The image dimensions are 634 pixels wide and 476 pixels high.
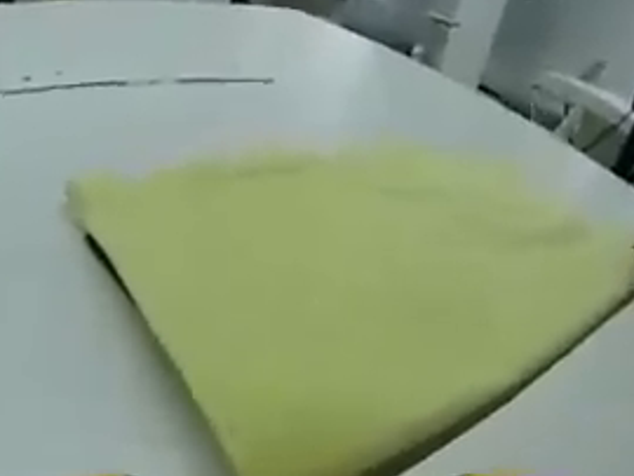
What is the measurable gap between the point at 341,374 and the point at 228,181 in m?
0.15

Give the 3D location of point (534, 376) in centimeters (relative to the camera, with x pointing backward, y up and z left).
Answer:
(-22.0, -6.6, -10.8)

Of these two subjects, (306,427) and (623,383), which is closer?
(306,427)

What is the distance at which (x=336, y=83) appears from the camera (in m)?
0.59

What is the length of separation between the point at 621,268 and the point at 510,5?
17.318 feet

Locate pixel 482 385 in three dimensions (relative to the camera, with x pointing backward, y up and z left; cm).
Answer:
(-20.4, -6.4, -7.4)

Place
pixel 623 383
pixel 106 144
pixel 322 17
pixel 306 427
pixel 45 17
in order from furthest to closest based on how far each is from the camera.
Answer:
pixel 322 17 > pixel 45 17 > pixel 106 144 > pixel 623 383 > pixel 306 427

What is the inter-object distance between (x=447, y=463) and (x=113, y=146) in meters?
0.28

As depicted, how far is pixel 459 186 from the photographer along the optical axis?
1.264 ft

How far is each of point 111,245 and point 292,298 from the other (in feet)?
0.29

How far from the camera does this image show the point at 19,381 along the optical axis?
147mm

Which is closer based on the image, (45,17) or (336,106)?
(336,106)

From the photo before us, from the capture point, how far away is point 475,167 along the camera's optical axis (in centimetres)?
44.1

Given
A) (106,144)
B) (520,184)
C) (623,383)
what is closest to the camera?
(623,383)

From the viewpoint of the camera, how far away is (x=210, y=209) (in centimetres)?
26.3

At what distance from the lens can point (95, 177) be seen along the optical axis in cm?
26.7

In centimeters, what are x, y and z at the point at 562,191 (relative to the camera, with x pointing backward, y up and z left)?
(-48.4, 5.4, -26.3)

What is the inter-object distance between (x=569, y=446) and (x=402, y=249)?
0.14 meters

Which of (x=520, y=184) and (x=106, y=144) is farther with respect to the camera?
(x=520, y=184)

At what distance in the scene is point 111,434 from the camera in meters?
0.14

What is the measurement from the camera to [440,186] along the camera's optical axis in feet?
1.22

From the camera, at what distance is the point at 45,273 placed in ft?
0.64

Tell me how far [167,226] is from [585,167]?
0.59 metres
